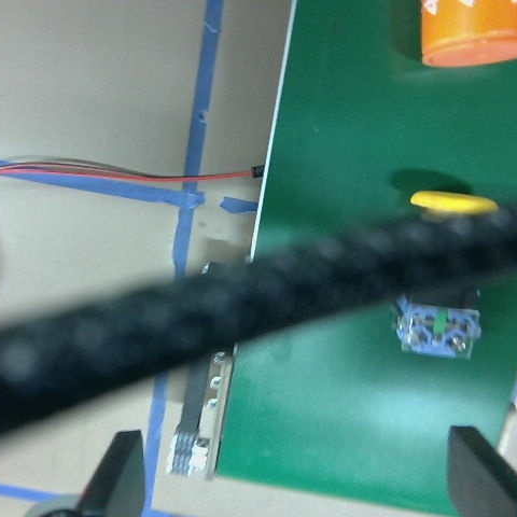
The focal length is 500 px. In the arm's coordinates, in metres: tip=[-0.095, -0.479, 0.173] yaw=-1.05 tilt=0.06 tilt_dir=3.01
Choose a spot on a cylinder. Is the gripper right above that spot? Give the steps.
Cylinder: pixel (478, 28)
Going straight down, the gripper lands at: (285, 336)
Error right in the picture ≈ 0.081 m
Error up in the picture ≈ 0.141 m
Picture right, in the arm's axes = (cos(yaw), sin(yaw)) = (cos(-1.05), sin(-1.05)) = (0.498, -0.867)
Picture up, in the arm's axes = (-sin(yaw), cos(yaw)) = (0.867, 0.498)
Move = error right × picture right + error up × picture up = 0.081 × (0.498, -0.867) + 0.141 × (0.867, 0.498) = (0.163, 0.000) m
Goal = tip + move = (-0.095, -0.479) + (0.163, 0.000) = (0.068, -0.479) m
Distance to move = √(0.163² + 0.000²) = 0.163 m
Lined up (within 0.02 m)? 0.163 ≥ 0.02, so no
